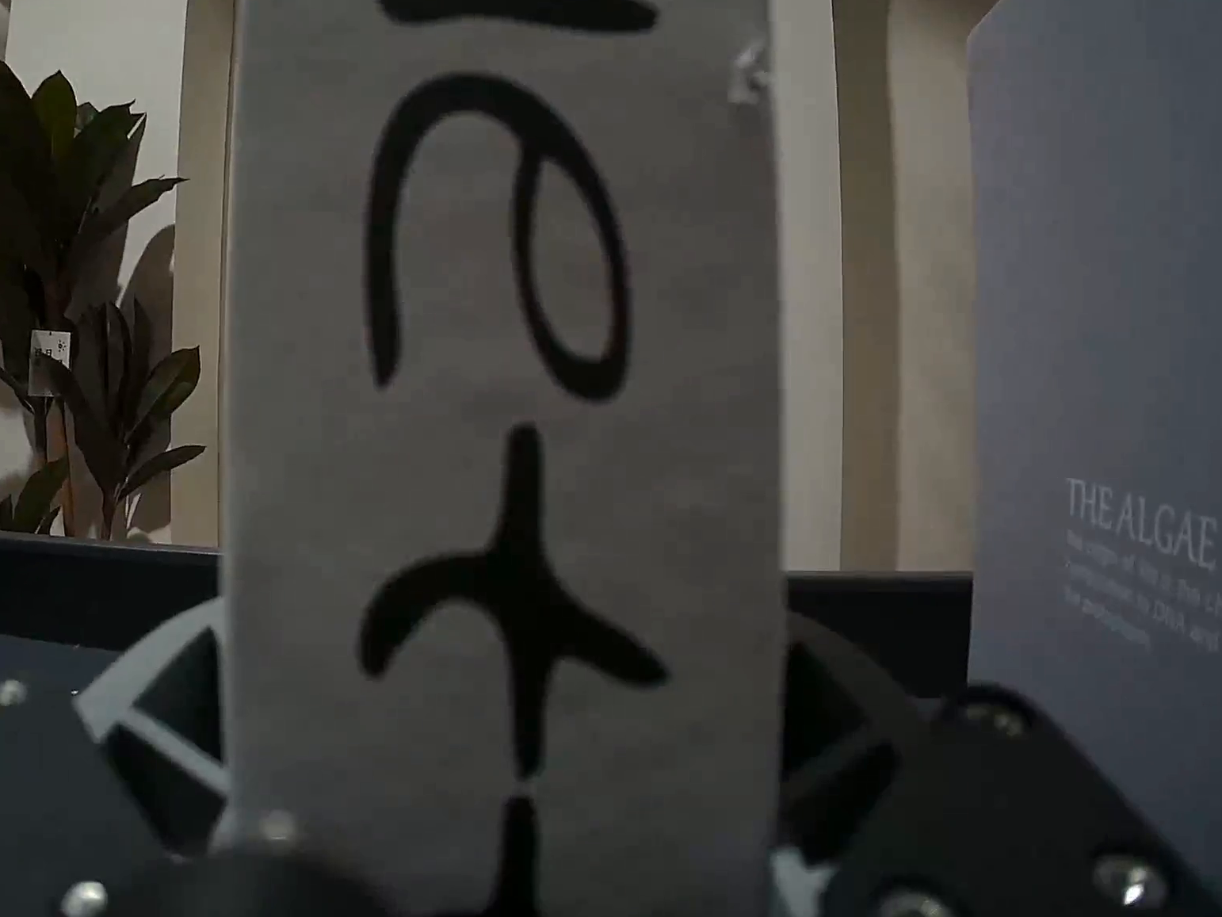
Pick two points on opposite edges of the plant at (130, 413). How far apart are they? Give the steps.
Real span ≈ 24.1 cm
Edges: (74, 433), (191, 393)
Apparent span = √((191 - 74)² + (433 - 393)²) = 124 px
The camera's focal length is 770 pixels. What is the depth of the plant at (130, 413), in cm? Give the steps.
Depth = focal length · real span / apparent span = 770 · 24.1 / 124 = 149.7 cm
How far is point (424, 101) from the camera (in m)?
0.060
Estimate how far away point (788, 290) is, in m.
1.334
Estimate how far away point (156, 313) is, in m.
1.553
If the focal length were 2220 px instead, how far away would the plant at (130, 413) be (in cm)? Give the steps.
Depth = focal length · real span / apparent span = 2220 · 24.1 / 124 = 431.5 cm
